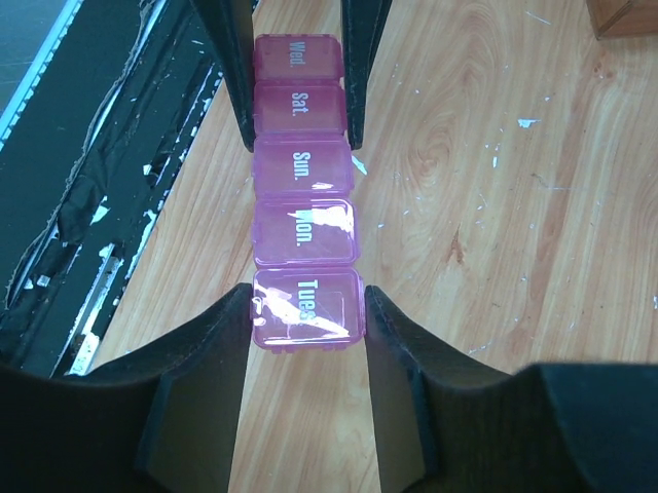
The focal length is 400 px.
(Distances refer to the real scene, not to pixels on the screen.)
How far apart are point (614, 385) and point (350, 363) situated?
24.1 centimetres

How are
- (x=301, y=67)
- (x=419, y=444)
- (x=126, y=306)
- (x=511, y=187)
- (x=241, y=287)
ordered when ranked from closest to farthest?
(x=419, y=444) → (x=241, y=287) → (x=301, y=67) → (x=126, y=306) → (x=511, y=187)

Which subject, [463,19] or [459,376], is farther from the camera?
[463,19]

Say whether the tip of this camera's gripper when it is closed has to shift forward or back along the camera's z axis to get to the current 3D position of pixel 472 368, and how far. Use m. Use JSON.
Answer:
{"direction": "back", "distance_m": 0.074}

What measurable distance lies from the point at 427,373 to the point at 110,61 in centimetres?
31.9

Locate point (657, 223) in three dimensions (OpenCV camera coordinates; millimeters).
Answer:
(247, -15, 295)

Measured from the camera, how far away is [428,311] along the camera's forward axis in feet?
0.898

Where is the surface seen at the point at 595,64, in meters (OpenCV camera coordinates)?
(0.215, -0.143, 0.316)

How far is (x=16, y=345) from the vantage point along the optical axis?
0.832ft

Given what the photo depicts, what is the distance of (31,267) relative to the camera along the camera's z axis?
0.852ft

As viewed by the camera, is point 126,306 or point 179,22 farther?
point 179,22

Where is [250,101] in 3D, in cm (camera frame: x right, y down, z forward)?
(-3.1, -5.9, 16.4)

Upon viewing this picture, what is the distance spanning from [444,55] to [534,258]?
0.168 metres

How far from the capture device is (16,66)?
0.925ft

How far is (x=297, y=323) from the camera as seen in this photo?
5.40 inches

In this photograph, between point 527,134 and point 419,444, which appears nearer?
point 419,444

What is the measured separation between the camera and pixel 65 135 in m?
0.276

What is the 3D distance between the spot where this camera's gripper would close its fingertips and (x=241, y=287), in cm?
2.5

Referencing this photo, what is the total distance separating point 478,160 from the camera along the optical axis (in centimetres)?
29.5

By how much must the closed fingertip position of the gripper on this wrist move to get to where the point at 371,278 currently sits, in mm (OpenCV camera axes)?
(38, 4, 126)

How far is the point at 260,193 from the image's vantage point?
0.155 meters

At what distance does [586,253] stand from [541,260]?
0.116 feet

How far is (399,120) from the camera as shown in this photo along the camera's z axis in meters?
0.297

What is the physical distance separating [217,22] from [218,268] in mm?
163

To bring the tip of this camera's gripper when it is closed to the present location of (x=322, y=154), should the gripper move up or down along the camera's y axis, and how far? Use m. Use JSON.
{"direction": "up", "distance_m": 0.056}

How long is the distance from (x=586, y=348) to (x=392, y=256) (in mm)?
150

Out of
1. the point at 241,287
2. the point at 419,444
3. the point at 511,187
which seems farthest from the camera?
the point at 511,187
